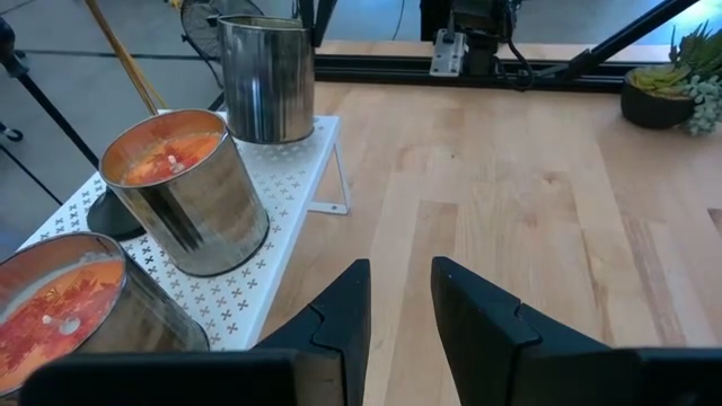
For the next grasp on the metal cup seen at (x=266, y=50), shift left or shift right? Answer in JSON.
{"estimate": "left"}
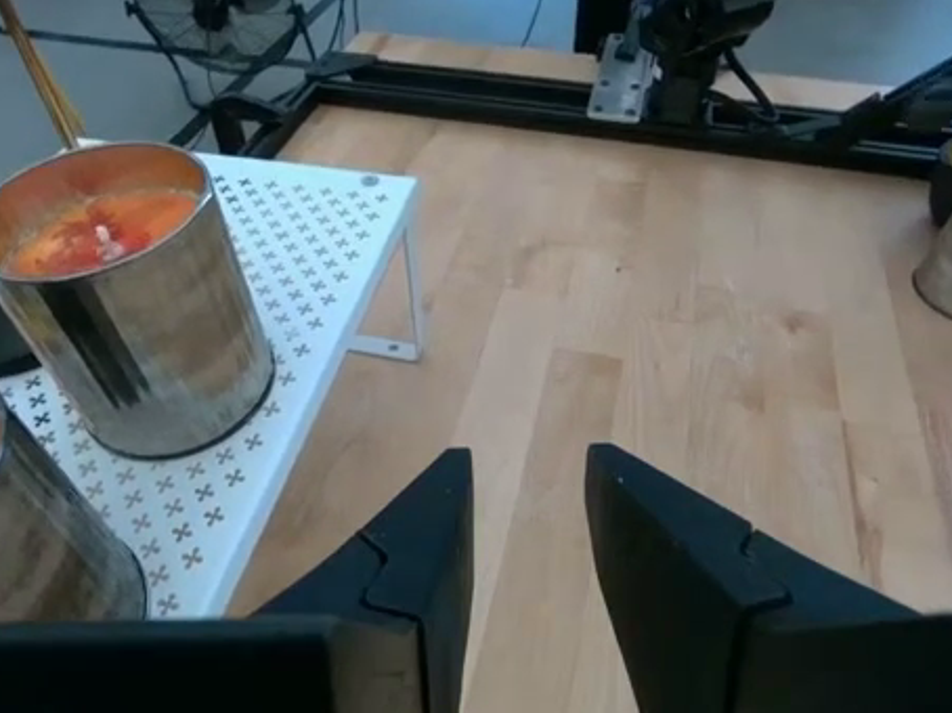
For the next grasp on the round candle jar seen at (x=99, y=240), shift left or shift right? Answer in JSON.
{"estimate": "left"}
